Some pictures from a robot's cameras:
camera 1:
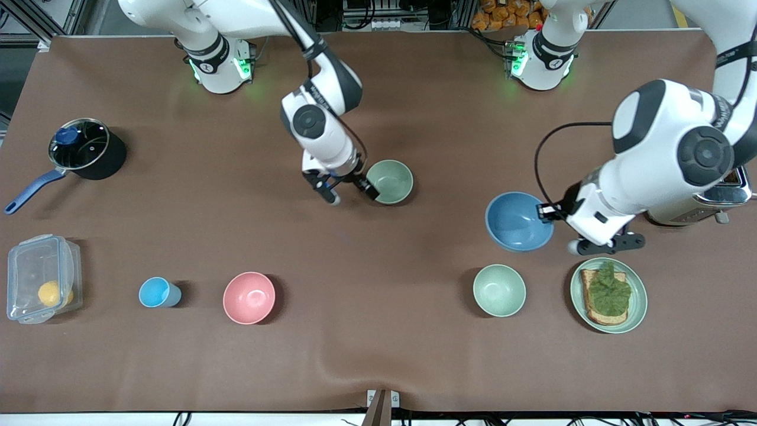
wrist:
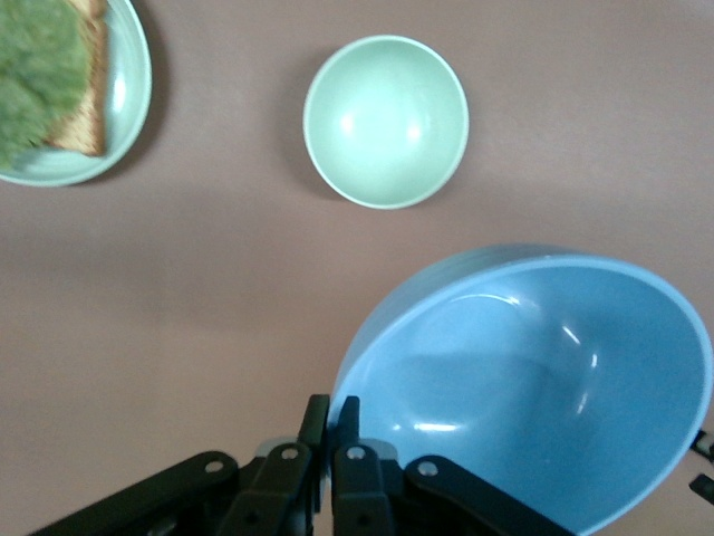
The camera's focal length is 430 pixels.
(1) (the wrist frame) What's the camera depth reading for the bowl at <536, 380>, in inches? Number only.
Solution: 7.6
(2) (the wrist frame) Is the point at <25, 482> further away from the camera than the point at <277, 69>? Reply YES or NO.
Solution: YES
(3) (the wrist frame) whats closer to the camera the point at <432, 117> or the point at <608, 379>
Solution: point at <608, 379>
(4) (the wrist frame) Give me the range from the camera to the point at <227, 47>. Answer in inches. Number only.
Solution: 14.8
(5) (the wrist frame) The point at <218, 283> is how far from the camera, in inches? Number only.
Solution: 17.0
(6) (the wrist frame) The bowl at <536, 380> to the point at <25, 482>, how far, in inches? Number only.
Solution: 22.1
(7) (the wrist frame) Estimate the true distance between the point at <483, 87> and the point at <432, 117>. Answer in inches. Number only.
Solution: 2.6
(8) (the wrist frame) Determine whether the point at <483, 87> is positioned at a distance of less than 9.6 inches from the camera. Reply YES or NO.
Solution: NO
